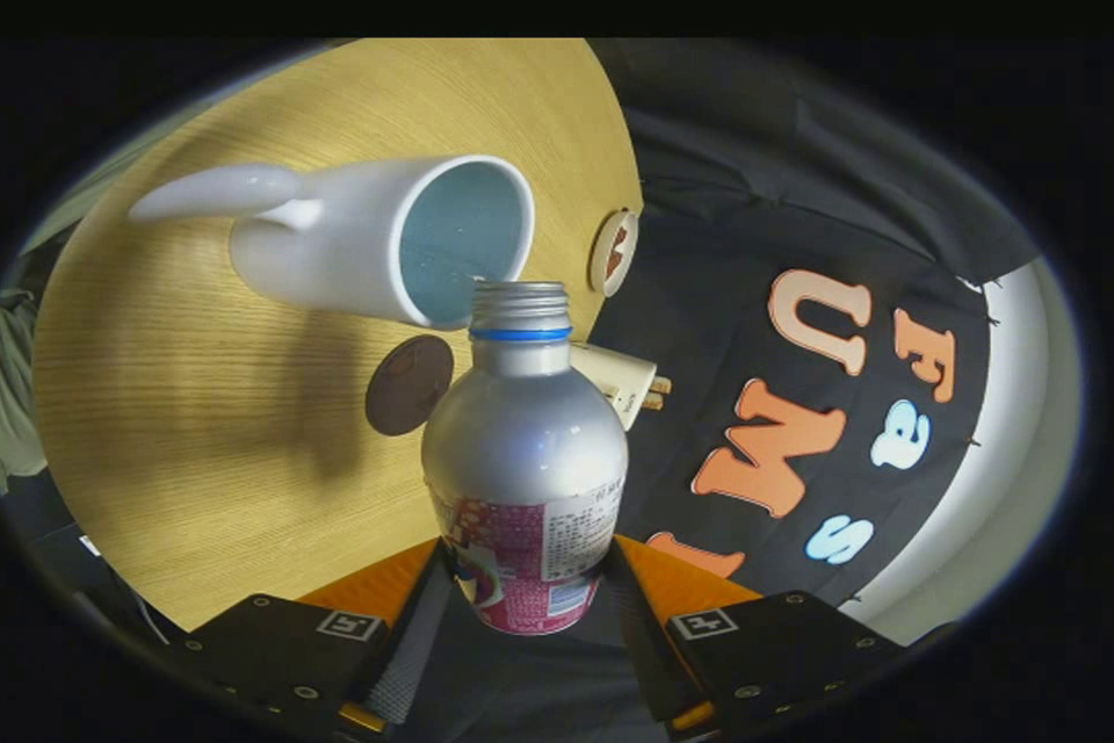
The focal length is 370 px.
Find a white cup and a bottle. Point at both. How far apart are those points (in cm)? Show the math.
White cup: pixel (369, 242), depth ≈ 8.8 cm
Bottle: pixel (525, 463), depth ≈ 10.0 cm
Gap in the image plane ≈ 8.2 cm
Depth gap = 10.0 - 8.8 = 1.2 cm
Total distance = sqrt(gap in the image plane^2 + depth gap^2) = sqrt(8.2^2 + 1.2^2) = 8.3 cm
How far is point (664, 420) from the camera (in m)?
0.738
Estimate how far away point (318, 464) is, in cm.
21.5
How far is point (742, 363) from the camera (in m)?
0.695
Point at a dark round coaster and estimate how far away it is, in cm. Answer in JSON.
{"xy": [407, 384], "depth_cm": 27.5}
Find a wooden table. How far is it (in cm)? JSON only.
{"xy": [207, 440], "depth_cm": 13.2}
